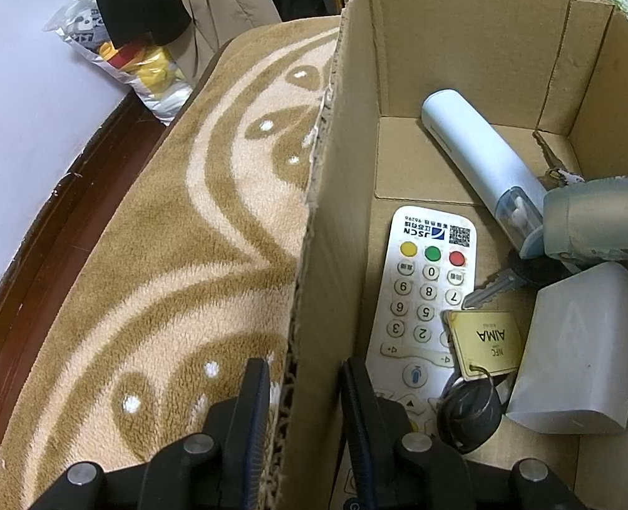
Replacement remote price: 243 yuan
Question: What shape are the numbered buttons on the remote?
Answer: Round

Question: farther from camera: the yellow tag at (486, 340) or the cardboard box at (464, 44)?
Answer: cardboard box

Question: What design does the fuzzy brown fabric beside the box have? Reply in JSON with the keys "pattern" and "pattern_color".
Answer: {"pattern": "curved bands and rounded shapes with small pale spots", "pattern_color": "cream and tan"}

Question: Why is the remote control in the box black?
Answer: The remote control is actually white, not black.

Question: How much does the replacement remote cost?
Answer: The replacement remote costs 243 yuan.

